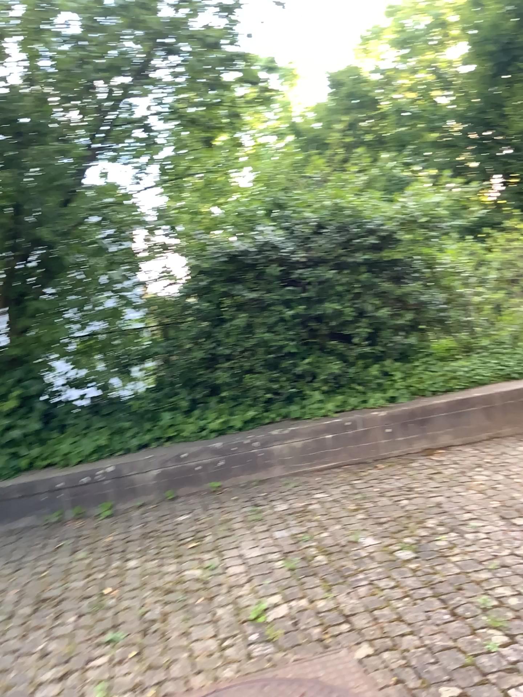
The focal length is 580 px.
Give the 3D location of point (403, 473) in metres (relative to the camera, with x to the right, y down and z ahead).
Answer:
(1.02, 0.95, 4.14)

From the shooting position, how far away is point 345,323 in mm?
4836

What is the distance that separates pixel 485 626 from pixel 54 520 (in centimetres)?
292

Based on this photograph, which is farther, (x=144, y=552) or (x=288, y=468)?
(x=288, y=468)

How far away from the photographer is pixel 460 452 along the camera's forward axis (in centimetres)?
437

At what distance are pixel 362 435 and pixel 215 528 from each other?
5.26 ft

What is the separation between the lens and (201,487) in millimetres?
4344

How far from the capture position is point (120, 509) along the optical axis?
412cm

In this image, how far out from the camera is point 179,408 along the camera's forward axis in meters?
4.77

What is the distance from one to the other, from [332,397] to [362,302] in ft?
2.78

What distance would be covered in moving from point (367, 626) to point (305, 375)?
2672 mm

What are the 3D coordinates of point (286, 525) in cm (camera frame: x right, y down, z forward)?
(15, 111, 348)

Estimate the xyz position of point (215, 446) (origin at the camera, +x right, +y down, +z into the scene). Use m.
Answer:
(-0.35, 0.81, 4.46)

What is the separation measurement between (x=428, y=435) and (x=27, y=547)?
3.03 meters

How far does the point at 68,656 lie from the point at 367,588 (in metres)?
1.31

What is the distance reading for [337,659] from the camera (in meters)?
2.13

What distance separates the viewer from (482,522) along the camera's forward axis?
310 cm

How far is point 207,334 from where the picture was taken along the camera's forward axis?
185 inches

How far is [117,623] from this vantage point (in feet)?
8.57
